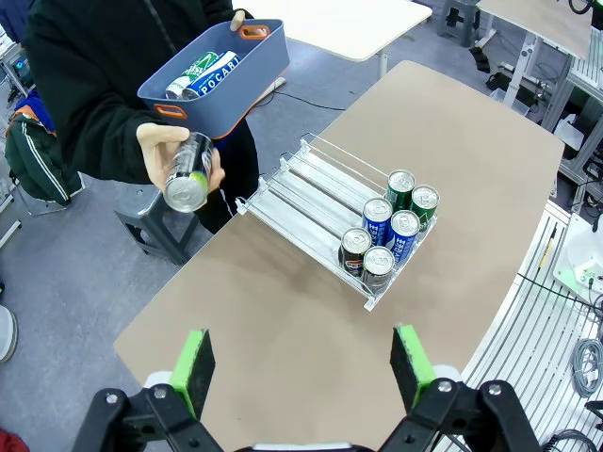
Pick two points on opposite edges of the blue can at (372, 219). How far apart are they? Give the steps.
Real span ~ 4.6 cm
Opposite edges: (363, 218), (389, 223)
Span in pixels = sqrt((389 - 363)**2 + (223 - 218)**2) = 26 px
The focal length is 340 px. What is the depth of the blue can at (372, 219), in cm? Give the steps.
Distance = focal length * real span / span in pixels = 340 * 4.6 / 26 = 60.2 cm
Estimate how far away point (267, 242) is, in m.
0.73
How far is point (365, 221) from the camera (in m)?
0.59
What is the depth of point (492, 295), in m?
0.62
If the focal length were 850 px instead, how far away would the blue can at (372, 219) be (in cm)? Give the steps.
Distance = focal length * real span / span in pixels = 850 * 4.6 / 26 = 150.4 cm
